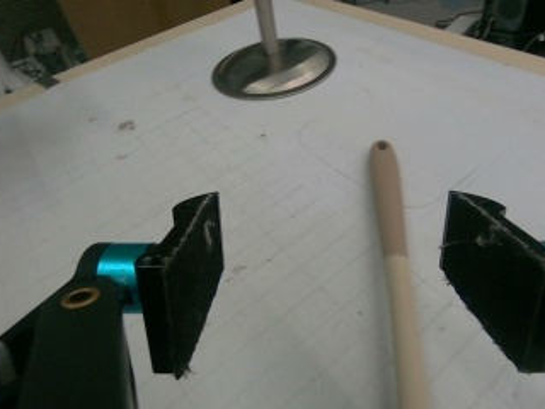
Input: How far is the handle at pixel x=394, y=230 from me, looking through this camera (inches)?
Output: Estimated at 8.8 in.
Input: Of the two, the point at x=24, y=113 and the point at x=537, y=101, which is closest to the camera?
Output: The point at x=537, y=101 is closer.
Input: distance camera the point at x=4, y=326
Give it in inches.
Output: Maybe 9.8 in.
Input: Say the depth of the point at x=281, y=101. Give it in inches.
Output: Roughly 15.1 in.
